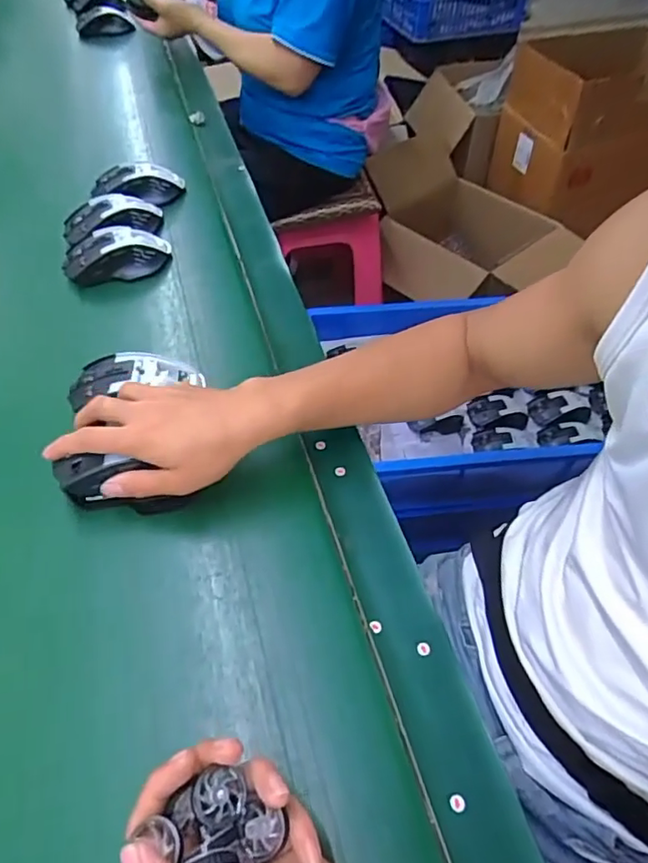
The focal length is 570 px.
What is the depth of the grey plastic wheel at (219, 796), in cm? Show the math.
Edge pixels: (219, 766), (219, 827)
Physical size ≈ 3.0 cm
Apparent size = 827 − 766 = 61 px
Depth = focal length × physical size ÷ apparent size = 570 × 3.0 ÷ 61 = 28.0 cm
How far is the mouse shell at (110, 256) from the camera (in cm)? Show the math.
Edge pixels: (63, 262), (171, 249)
Physical size ≈ 12.4 cm
Apparent size = √((171 − 63)² + (262 − 249)²) = 109 px
Depth = focal length × physical size ÷ apparent size = 570 × 12.4 ÷ 109 = 64.8 cm
